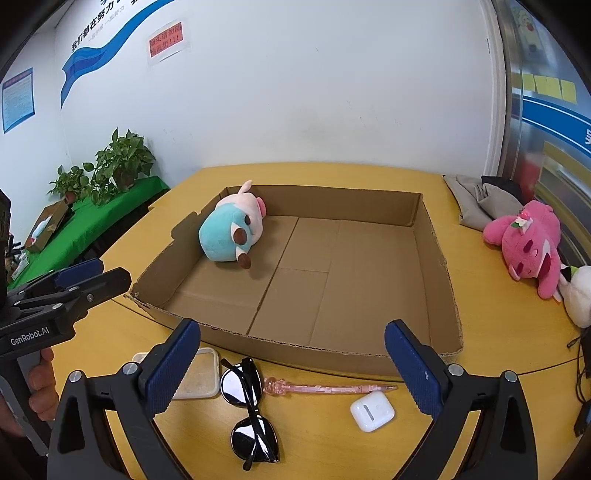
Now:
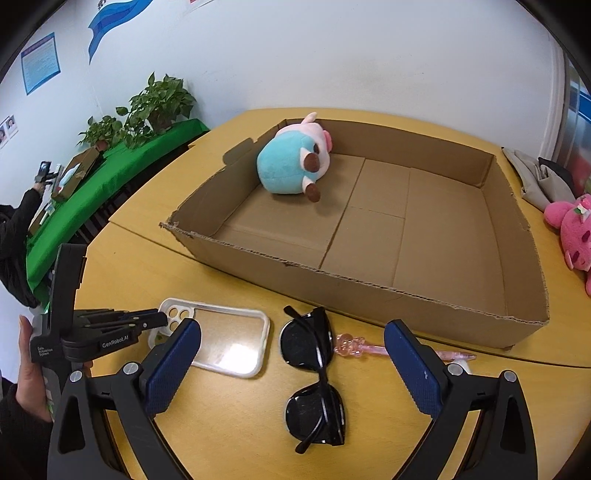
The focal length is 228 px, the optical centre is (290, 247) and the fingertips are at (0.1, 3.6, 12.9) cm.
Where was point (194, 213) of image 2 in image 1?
[150, 284]
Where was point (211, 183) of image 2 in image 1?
[163, 257]
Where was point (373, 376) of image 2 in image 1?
[299, 409]
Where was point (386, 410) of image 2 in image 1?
[313, 436]
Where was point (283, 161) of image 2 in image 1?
[218, 236]
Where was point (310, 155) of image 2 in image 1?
[238, 230]
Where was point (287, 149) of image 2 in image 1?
[221, 224]
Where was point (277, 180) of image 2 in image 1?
[215, 251]
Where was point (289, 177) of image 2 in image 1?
[224, 249]
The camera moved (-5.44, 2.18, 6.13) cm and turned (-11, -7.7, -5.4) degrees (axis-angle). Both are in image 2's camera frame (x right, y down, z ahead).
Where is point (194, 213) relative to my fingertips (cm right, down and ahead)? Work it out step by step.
In image 1: (150, 284)
Lens distortion: too large to triangulate
Estimated depth ≈ 29.3 cm
Right of the camera ≈ -13.4 cm
Down from the camera ≈ -4.8 cm
Offset = (right, down, depth) − fingertips = (-13.4, -4.8, 29.3) − (0.1, 3.6, 12.9) = (-13.5, -8.4, 16.4) cm
Between the fingers? no
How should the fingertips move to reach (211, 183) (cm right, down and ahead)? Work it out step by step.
In image 1: (163, 257)
Lens distortion: too large to triangulate
Estimated depth ≈ 30.8 cm
Right of the camera ≈ -11.5 cm
Down from the camera ≈ -9.3 cm
Offset = (right, down, depth) − fingertips = (-11.5, -9.3, 30.8) − (0.1, 3.6, 12.9) = (-11.6, -12.9, 17.9) cm
Between the fingers? no
